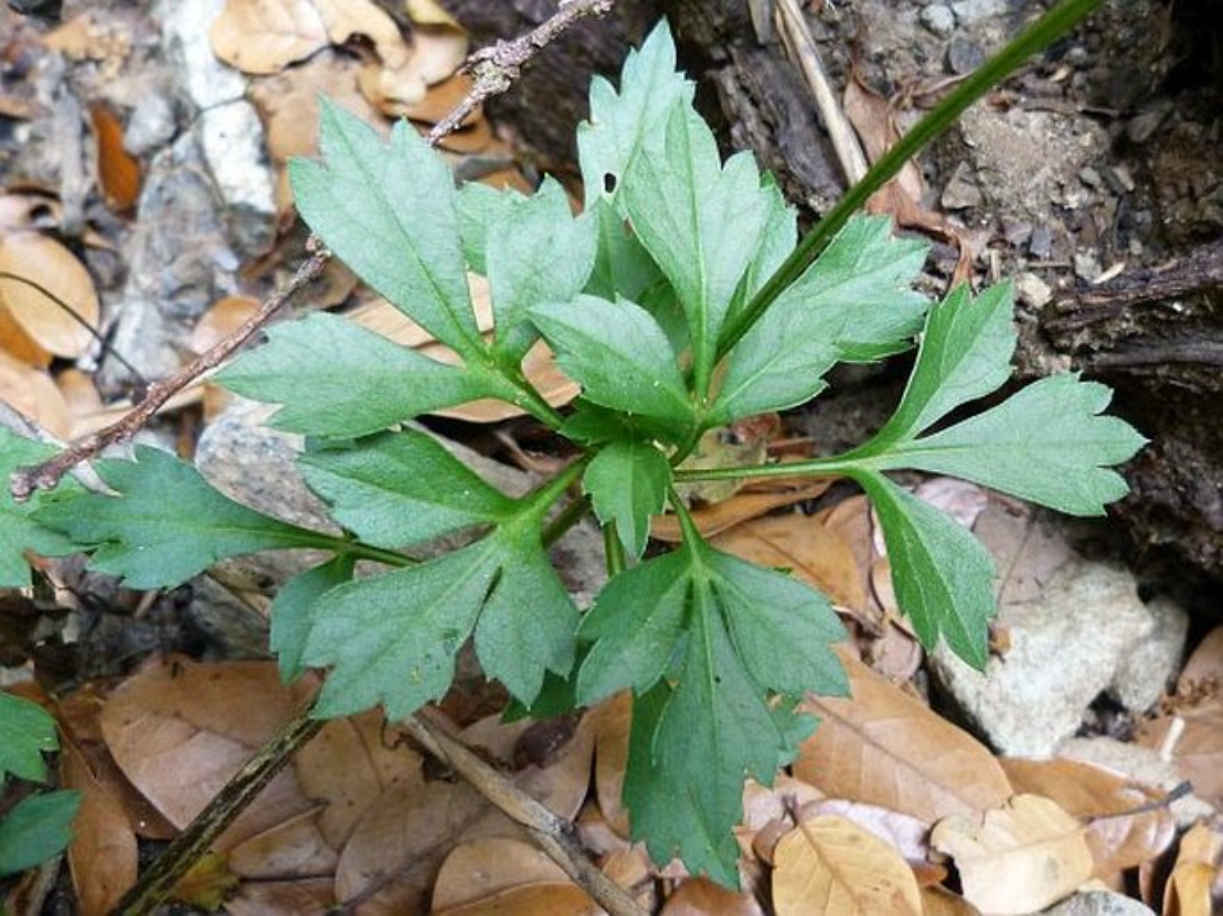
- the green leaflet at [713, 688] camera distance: 34.7 centimetres
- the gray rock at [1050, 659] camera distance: 45.3 centimetres
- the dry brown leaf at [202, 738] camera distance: 41.3 centimetres
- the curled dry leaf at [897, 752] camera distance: 42.7 centimetres
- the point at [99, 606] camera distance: 44.1 centimetres
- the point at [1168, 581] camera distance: 47.2 centimetres
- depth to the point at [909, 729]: 43.0 centimetres
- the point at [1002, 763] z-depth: 44.0 centimetres
